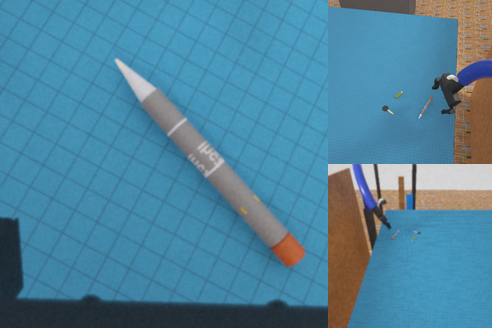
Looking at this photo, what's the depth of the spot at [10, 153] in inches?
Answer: 8.3
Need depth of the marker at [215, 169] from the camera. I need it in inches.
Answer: 8.3
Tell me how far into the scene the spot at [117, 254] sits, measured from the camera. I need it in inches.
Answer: 8.2
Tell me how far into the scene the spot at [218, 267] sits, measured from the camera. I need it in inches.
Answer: 8.4
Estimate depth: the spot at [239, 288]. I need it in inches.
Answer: 8.4
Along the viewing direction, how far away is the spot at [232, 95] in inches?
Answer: 9.0
